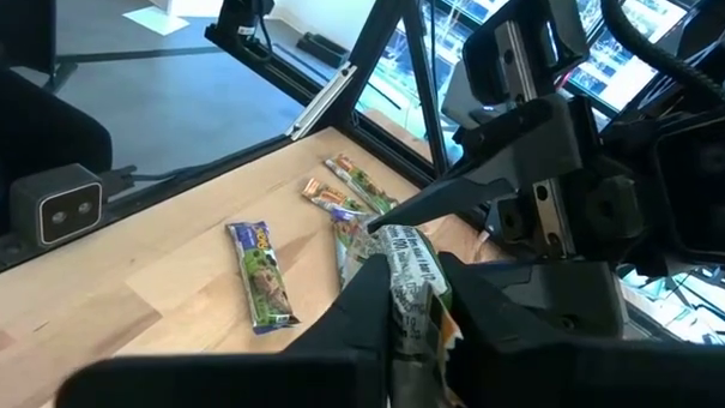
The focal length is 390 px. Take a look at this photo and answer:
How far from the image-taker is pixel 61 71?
5.643 ft

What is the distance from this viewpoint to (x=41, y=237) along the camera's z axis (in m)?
0.277

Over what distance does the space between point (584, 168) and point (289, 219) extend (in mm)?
340

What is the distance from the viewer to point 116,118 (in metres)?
1.662

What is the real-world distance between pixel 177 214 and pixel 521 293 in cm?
33.3

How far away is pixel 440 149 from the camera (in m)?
0.606

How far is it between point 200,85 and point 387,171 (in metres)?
1.883

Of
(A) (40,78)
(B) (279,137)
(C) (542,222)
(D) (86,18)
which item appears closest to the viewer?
(C) (542,222)

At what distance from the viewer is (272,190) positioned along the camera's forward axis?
465 millimetres

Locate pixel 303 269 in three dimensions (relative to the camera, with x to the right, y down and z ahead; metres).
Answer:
(-0.059, 0.066, 0.395)

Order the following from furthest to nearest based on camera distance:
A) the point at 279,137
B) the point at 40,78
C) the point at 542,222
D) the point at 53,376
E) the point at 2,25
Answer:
the point at 40,78
the point at 2,25
the point at 279,137
the point at 53,376
the point at 542,222

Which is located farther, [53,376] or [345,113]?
[345,113]

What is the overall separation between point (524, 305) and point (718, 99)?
101 mm

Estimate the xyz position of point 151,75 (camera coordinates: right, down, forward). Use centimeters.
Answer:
(-108.7, -66.5, 201.5)

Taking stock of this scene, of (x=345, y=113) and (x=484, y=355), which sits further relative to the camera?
(x=345, y=113)

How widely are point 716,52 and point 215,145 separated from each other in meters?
1.862

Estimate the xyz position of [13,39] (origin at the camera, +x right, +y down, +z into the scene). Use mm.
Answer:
(-1279, -605, 1446)

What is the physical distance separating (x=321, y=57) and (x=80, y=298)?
3.391m

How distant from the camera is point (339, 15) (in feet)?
10.871

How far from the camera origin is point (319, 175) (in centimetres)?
53.5

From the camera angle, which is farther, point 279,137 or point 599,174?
point 279,137

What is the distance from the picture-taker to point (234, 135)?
1.948 meters

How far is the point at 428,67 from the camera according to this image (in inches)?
22.41
